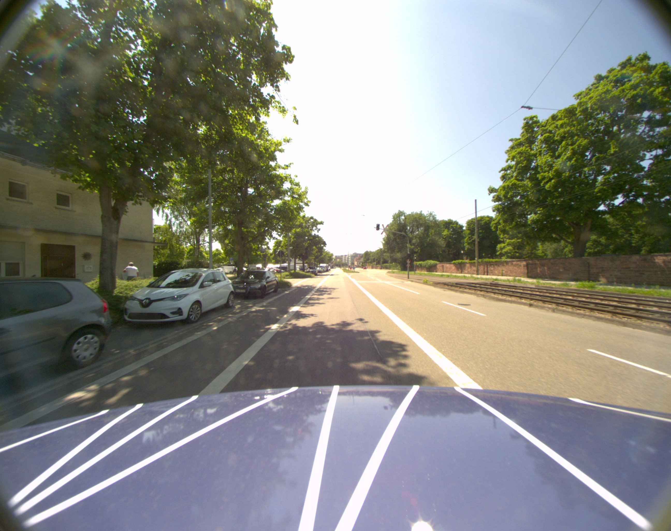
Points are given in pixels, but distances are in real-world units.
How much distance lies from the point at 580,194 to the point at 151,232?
3007 centimetres

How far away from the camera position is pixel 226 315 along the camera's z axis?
8.75 meters

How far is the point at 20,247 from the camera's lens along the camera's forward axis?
35.0ft

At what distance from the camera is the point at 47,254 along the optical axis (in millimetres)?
11493

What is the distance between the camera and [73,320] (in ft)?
12.2

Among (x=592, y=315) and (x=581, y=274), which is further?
(x=581, y=274)

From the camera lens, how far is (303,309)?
954 centimetres

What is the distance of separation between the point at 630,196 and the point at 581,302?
48.7 feet

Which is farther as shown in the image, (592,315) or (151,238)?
(151,238)

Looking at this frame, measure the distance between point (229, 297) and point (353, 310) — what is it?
492 cm

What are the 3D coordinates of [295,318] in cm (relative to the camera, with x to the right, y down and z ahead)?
(-136, 168, 781)

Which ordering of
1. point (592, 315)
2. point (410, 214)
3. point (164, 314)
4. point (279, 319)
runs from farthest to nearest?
point (410, 214), point (592, 315), point (279, 319), point (164, 314)

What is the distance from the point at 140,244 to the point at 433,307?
17525 mm

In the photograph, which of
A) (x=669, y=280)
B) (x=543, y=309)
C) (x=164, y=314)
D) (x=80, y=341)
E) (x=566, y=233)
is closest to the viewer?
(x=80, y=341)

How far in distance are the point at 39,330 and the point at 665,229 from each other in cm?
3428

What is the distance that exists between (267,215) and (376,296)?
8.38 metres

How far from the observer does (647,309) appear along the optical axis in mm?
9084

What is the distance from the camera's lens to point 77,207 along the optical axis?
41.6ft

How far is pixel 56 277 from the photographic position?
38.7 feet

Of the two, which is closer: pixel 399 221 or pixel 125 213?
pixel 125 213

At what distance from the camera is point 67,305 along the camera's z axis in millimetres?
3735

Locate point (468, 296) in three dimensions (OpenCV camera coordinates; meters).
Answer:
(7.63, 1.65, 13.63)

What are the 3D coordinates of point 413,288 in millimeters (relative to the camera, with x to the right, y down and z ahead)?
(6021, 1617, 18468)
